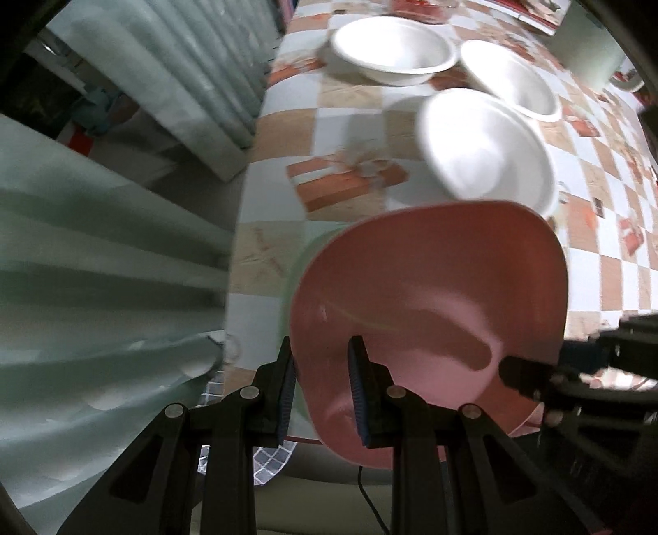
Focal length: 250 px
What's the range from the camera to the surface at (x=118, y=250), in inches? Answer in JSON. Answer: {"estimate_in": 14.1}
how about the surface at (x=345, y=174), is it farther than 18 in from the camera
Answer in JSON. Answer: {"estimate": false}
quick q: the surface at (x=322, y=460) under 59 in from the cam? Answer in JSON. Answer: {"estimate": true}
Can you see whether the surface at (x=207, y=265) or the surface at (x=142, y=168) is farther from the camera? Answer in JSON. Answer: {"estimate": "surface at (x=142, y=168)"}
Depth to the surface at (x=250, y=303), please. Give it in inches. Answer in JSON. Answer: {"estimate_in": 8.2}
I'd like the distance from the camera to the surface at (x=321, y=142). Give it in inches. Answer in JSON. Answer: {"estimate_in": 8.4}
